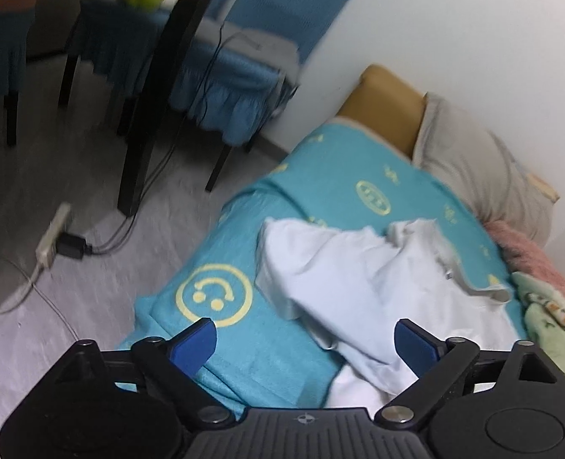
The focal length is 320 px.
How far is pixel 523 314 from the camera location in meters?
0.61

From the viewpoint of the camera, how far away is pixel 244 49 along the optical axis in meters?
0.72

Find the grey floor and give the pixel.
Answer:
(12, 206)

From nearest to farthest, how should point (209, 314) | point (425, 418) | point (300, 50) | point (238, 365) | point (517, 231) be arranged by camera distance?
point (425, 418) → point (238, 365) → point (209, 314) → point (517, 231) → point (300, 50)

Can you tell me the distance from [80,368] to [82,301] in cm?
59.9

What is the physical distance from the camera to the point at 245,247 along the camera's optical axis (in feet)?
1.10

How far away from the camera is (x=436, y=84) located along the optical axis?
3.006 feet

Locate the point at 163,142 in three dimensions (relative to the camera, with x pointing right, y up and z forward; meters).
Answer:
(-0.387, 0.283, 0.946)

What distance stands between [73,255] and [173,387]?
676 mm

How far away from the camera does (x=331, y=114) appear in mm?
1102

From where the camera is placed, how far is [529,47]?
0.71 m

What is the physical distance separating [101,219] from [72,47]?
0.62m

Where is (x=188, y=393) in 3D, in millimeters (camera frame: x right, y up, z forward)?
(-24, -39, 67)

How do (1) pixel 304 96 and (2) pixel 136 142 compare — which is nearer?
(2) pixel 136 142

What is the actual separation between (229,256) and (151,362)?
0.798ft

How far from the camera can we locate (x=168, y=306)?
10.24 inches

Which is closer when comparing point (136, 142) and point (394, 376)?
point (394, 376)

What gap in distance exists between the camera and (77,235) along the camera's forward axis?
0.59 metres
